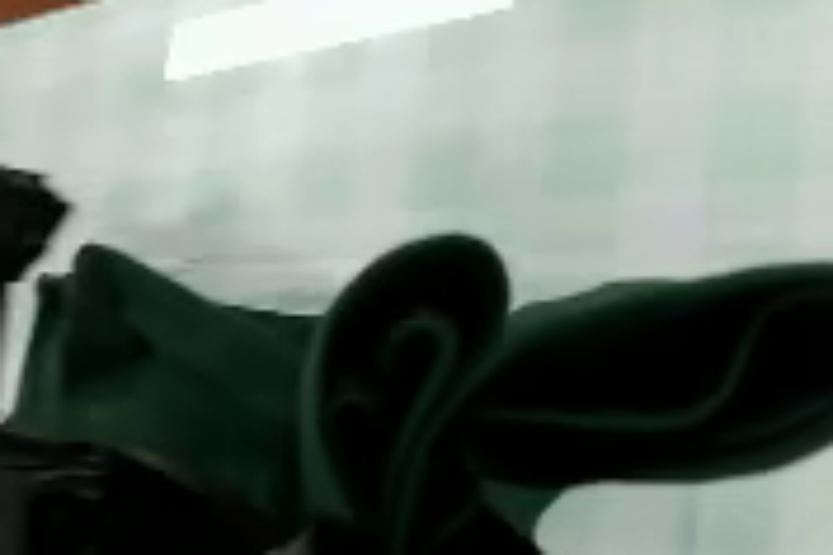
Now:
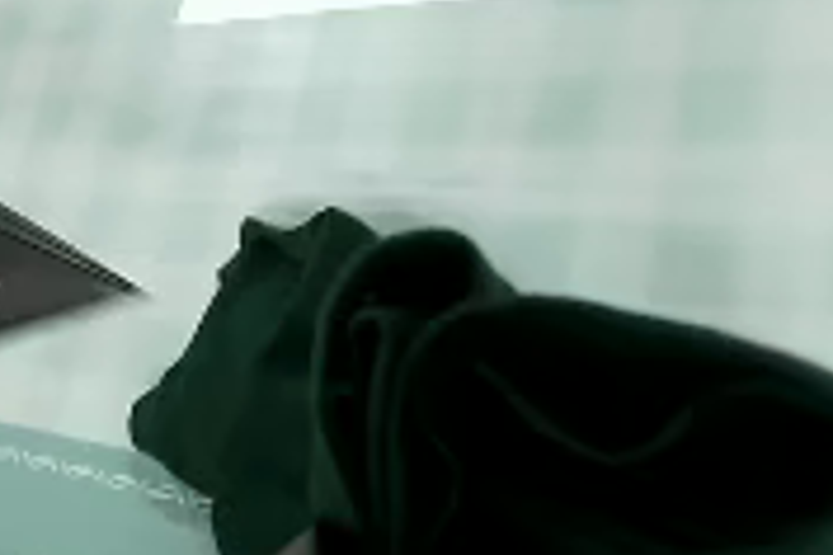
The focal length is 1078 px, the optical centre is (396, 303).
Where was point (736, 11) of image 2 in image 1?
[585, 66]
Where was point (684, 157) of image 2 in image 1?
[547, 217]
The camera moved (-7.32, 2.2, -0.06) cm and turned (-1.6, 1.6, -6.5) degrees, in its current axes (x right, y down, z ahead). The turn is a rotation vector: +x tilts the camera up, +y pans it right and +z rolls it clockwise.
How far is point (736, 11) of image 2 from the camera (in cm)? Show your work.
Same point in image 1: (585, 66)
Lens distortion: small
Without the rotation = (585, 66) rotated by (1.6, -1.6, 6.5) degrees = (583, 57)
Parallax in x = 583 - 736 = -153 px
Pixels from centre = 583 - 396 = 187 px
Depth = (focal length · move right - pixels from centre · move ahead) / parallax = (1078 · (-7.32) - 187 · (-0.06)) / (-153) = (-7890.96 - (-11.22)) / (-153) = -7879.74 / (-153) = 51.5 cm
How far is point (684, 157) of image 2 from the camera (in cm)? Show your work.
Same point in image 1: (547, 217)
Lens distortion: small
Without the rotation = (547, 217) rotated by (1.6, -1.6, 6.5) degrees = (527, 203)
Parallax in x = 527 - 684 = -157 px
Pixels from centre = 527 - 396 = 131 px
Depth = (focal length · move right - pixels from centre · move ahead) / parallax = (1078 · (-7.32) - 131 · (-0.06)) / (-157) = (-7890.96 - (-7.86)) / (-157) = -7883.1 / (-157) = 50.2 cm
